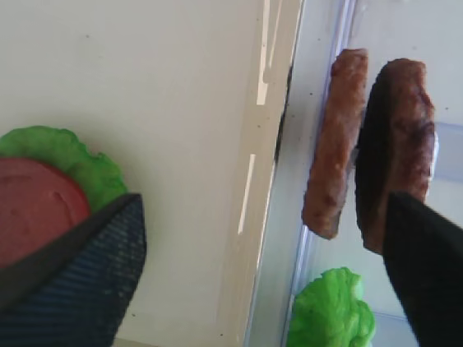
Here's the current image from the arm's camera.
Input: Tell me which way, left or right, the TCP should go for the lettuce at (331,317).
[1] left [2] right
Output: [2]
Input: Tell me which way, left or right, the TCP should go for the brown meat patty at (324,199).
[1] right [2] left
Output: [1]
Input: Tell me which way, left or right, the TCP should go for the tomato slice at (43,203).
[1] right [2] left
Output: [2]
Input: How far ahead of your fingertips is the brown meat patty at (324,199), counting only the way the gripper faces in centimeters? Roughly is fine.
Output: 3 cm
Input: How far forward is the tomato slice at (43,203), measured from the fingertips along where the gripper points?
[1] 99 cm [2] 22 cm [3] 10 cm [4] 46 cm
Output: [3]
Input: What is the projected distance from the fingertips to the lettuce at (331,317) along the approach direction?
[1] 11 cm [2] 5 cm [3] 8 cm
Output: [3]
